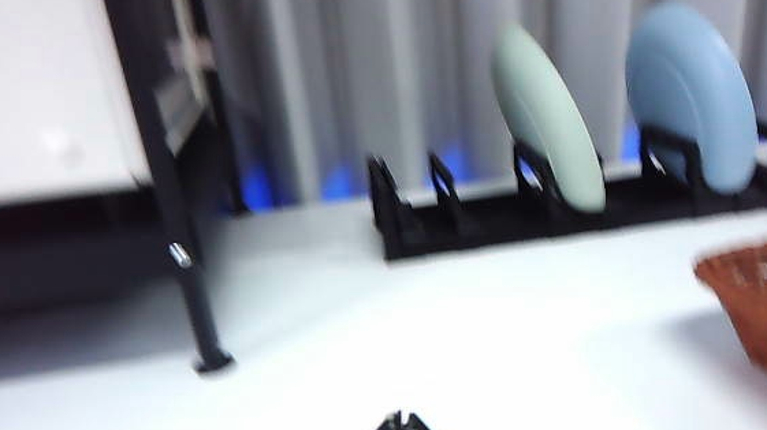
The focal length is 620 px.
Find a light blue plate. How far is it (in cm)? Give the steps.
Pixel: (685, 82)
Opposite edges: (633, 36), (755, 145)
Apparent span = sqrt((755 - 633)**2 + (145 - 36)**2) = 164 px
True span ~ 15.7 cm
Distance from the camera = focal length * true span / apparent span = 620 * 15.7 / 164 = 59.4 cm
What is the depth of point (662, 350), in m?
0.43
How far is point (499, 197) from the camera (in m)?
0.67
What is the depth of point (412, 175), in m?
0.77
